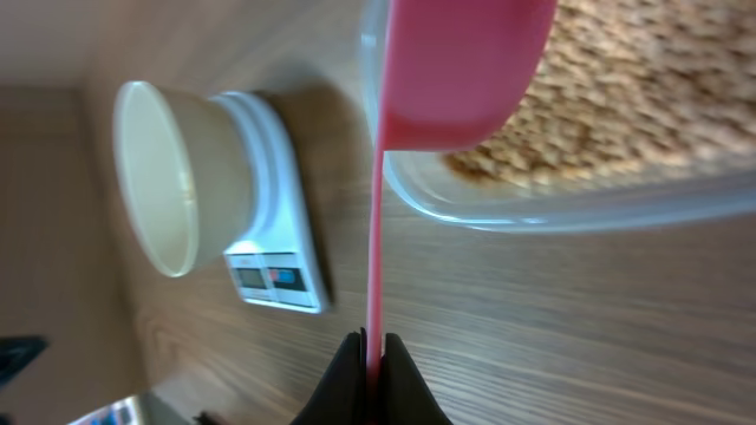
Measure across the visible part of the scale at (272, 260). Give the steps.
Physical span ≈ 21.1 cm
Edge pixels: (232, 92), (283, 306)
Span in pixels = √((283 - 232)² + (306 - 92)²) = 220 px
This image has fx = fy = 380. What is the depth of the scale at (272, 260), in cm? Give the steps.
Depth = focal length × physical span / span in pixels = 380 × 21.1 / 220 = 36.4 cm
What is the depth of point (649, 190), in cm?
12.2
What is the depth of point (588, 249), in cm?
19.2
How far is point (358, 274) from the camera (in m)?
0.320
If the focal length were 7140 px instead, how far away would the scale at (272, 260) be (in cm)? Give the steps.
Depth = focal length × physical span / span in pixels = 7140 × 21.1 / 220 = 684.8 cm
